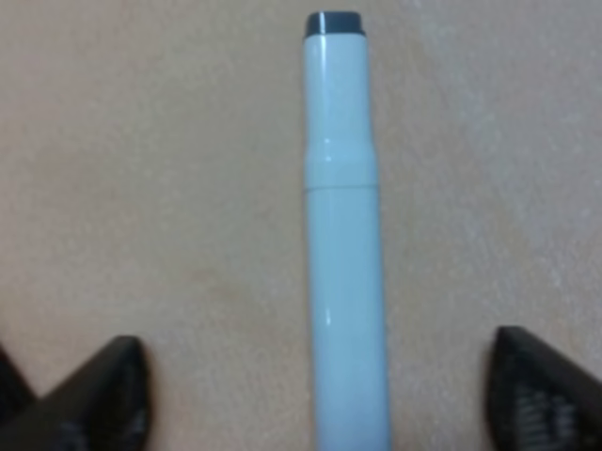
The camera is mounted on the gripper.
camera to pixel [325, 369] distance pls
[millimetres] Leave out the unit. 117
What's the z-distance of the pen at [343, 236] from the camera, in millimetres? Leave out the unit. 116
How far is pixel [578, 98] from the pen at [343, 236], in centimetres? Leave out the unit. 6.0
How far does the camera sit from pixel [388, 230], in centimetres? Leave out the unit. 12.3
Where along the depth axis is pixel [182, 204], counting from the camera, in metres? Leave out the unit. 0.119
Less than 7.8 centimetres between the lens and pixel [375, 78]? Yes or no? no
